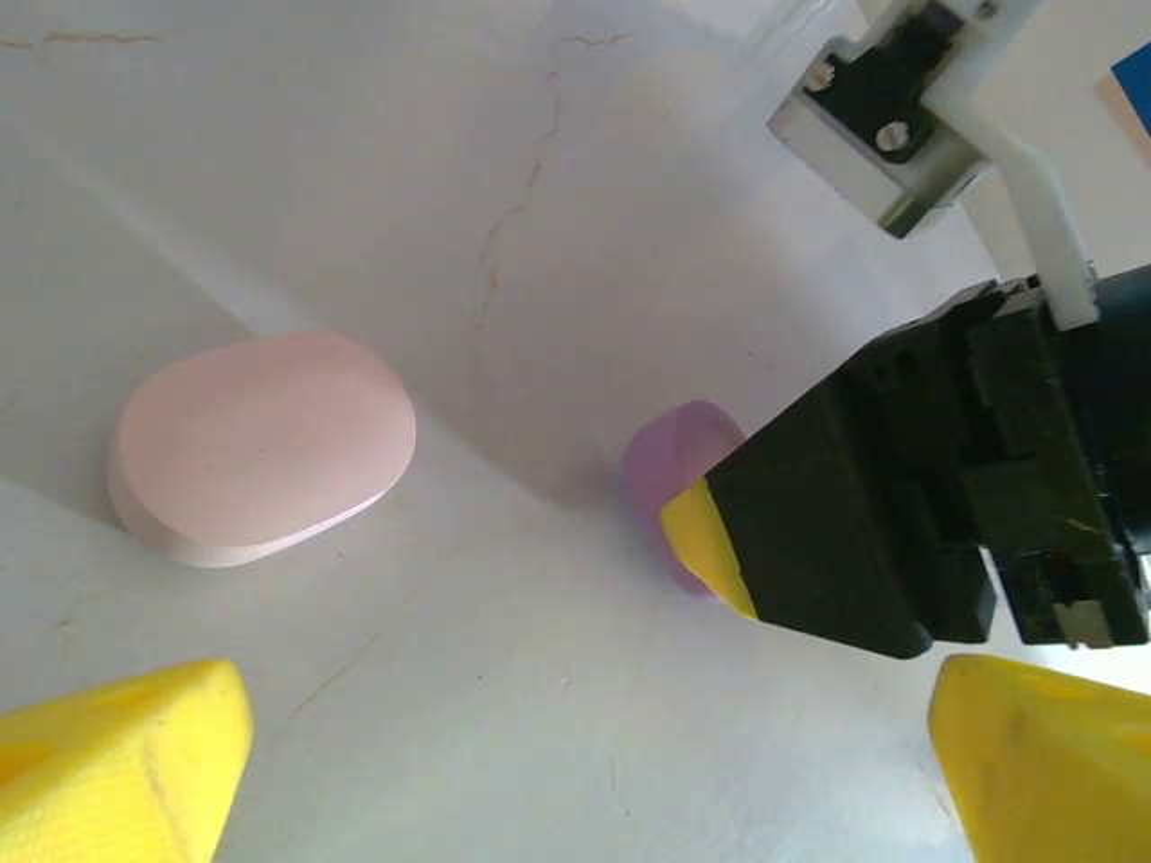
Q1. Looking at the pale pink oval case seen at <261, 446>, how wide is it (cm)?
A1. 4.1 cm.

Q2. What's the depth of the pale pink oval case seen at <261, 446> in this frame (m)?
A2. 0.134 m.

